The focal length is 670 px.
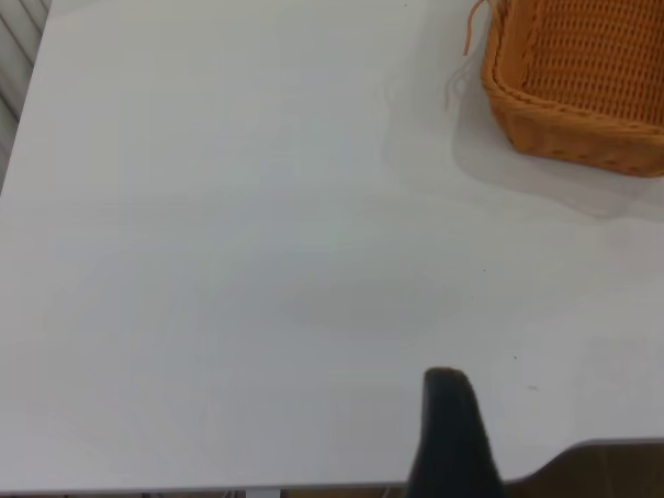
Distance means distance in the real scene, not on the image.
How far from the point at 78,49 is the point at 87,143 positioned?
4.36 inches

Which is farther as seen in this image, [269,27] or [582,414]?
[269,27]

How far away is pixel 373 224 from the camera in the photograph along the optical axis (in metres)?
0.54

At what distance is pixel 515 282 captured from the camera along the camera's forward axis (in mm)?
514

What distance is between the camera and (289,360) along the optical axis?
1.631 feet

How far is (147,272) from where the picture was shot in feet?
1.76

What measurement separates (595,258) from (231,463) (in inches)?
12.24

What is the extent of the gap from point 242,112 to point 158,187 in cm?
10.1

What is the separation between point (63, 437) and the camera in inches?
18.97

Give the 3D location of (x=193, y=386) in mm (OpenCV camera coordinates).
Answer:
(-101, 101, 493)

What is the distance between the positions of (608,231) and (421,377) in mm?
190

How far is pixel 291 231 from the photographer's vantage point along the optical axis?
0.55 m

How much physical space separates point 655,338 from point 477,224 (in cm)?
15.3

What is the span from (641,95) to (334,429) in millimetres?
374

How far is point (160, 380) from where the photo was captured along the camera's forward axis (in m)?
0.50

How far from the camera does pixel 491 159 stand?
56.4 cm

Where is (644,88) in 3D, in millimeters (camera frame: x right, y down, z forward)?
(262, -135, 569)

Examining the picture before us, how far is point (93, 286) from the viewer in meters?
0.53

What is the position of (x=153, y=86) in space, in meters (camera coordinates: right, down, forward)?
(-0.163, -0.149, 0.620)
